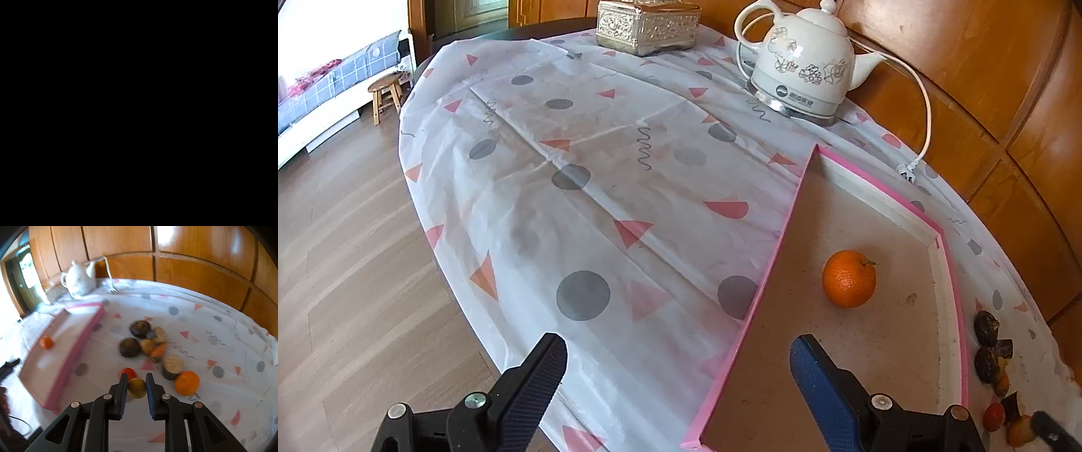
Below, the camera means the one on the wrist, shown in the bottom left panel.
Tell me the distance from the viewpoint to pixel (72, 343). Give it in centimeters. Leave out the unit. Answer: 23.8
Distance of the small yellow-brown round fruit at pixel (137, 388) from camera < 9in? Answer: yes
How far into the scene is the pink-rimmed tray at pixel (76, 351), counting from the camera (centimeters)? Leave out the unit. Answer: 20.4
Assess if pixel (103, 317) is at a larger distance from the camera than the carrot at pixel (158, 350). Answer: yes
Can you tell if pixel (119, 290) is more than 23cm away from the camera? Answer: yes
